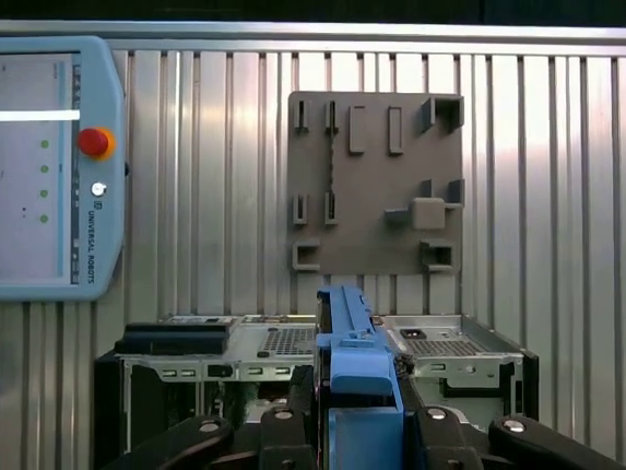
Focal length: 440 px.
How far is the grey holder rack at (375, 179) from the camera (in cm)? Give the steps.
Physical size ≈ 21.4 cm
Edges: (375, 93), (375, 273)
Size in the image = 273 − 93 = 180 px
Depth = focal length × physical size / size in the image = 440 × 21.4 / 180 = 52.3 cm
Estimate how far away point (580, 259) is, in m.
0.53
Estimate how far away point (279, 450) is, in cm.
9.5
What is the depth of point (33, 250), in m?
0.48
